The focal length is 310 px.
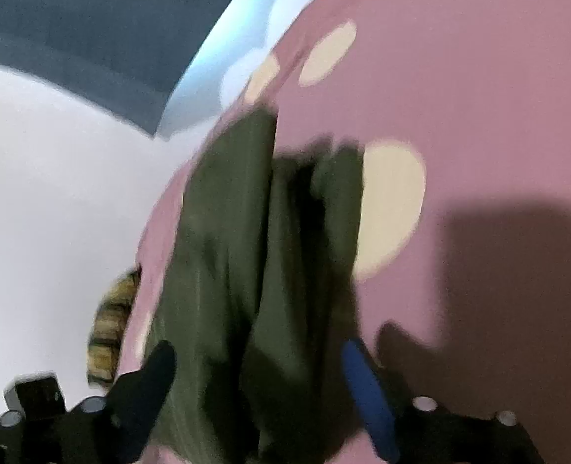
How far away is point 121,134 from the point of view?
940 mm

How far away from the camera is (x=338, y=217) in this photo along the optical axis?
0.572ft

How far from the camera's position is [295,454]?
0.115 m

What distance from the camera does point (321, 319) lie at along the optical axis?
15.9 centimetres

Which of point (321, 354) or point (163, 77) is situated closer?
point (321, 354)

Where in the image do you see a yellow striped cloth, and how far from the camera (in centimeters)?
(111,327), 76.7 centimeters

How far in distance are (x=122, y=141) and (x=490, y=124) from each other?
43.97 inches

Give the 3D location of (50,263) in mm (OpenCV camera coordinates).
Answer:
(-1029, 113, 1076)

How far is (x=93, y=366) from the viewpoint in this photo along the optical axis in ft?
2.324

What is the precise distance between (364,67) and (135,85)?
669mm

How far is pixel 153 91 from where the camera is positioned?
690 mm

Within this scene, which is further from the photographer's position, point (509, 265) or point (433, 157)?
point (433, 157)

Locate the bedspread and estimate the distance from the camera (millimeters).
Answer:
[483, 119], 122 millimeters

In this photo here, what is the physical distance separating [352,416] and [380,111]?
0.186 m

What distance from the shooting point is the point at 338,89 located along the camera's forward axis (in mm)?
264

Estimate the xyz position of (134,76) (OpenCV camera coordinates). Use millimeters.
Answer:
(-367, -407, 647)

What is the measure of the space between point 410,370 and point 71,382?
4.488 ft

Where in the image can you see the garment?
(260,293)

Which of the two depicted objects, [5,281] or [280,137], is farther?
[5,281]

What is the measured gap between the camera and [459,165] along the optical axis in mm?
128
